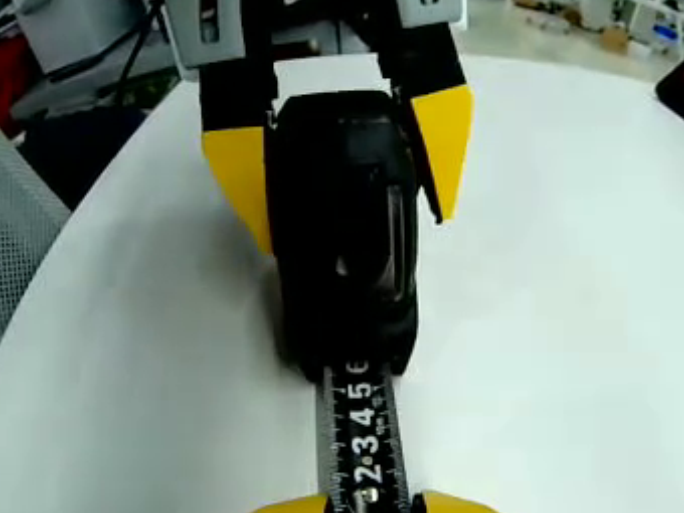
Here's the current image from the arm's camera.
Camera-to-point (536, 17) range? Round it.
Roughly 333 cm

Am I right that point (101, 238) is closer to the camera than point (638, 340), or not? Answer yes or no.
No

What's the distance to point (369, 391) from the camera position? Round it.
Roughly 14 cm

Give me the range from the camera to point (159, 206). Round it.
Roughly 25 cm

Distance of point (598, 93) from the lens? Round it.
Roughly 36 cm

Let me know the depth of point (165, 55). Round it.
Roughly 90 cm

